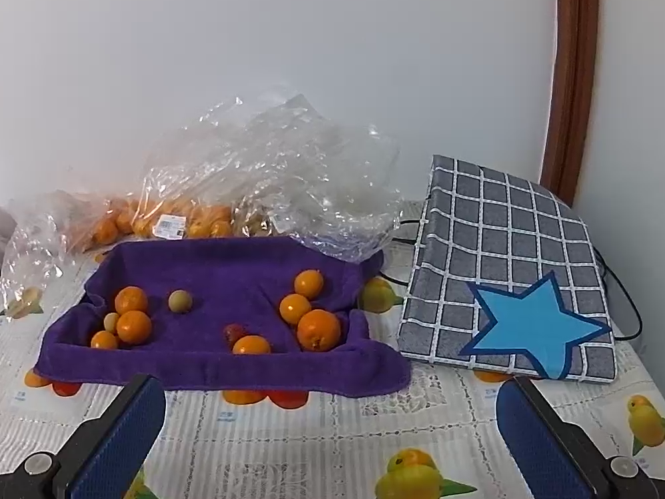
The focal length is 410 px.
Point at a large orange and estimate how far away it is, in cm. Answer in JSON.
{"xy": [317, 330], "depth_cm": 38.6}
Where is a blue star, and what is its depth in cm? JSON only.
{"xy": [532, 324], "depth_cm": 39.3}
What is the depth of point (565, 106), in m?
0.573
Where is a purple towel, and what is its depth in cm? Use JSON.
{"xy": [236, 279], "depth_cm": 50.7}
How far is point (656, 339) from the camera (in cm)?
43.0
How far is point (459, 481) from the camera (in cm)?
28.2
